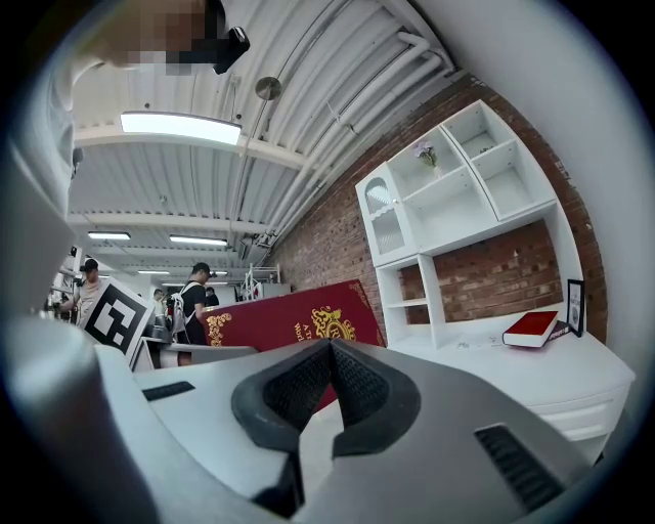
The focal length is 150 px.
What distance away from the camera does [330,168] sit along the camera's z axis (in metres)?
1.707

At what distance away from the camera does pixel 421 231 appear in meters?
0.859

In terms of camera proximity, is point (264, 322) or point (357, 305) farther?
point (357, 305)

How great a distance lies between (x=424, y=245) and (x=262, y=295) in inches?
93.70

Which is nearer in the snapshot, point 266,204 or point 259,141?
point 259,141

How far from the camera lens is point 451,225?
2.581 ft

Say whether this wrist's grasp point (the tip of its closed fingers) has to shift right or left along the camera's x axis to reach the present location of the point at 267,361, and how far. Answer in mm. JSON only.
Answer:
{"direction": "left", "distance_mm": 27}

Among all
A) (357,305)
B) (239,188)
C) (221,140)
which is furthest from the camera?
(239,188)

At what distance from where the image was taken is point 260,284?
8.005 feet

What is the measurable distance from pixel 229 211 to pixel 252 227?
1.934 feet

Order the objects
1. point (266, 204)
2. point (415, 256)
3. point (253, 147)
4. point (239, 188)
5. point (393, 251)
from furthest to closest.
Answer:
point (266, 204), point (239, 188), point (253, 147), point (393, 251), point (415, 256)

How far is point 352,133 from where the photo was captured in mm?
1209

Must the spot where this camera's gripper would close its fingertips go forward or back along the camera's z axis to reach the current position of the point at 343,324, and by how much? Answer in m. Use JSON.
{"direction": "forward", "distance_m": 0.085}

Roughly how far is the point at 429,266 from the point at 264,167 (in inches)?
88.69

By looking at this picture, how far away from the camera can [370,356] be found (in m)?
0.080

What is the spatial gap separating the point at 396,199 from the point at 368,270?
0.727 metres

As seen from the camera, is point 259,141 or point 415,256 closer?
point 415,256

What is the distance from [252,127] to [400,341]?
7.362 feet

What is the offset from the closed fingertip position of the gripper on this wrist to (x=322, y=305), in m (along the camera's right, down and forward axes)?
(-0.002, 0.004, 0.090)

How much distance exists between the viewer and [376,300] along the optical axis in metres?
1.318

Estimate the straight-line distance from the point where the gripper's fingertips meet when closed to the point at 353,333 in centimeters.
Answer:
10.0

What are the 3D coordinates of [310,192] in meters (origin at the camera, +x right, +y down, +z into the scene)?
(-0.263, -0.949, 2.006)

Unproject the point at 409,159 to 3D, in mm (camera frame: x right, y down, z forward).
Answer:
(527, -677, 840)

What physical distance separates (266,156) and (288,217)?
1050 mm

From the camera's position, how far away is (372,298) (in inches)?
53.42

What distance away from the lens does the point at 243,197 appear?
2.325 meters

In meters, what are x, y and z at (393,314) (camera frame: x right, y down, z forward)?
(0.404, 0.336, 0.911)
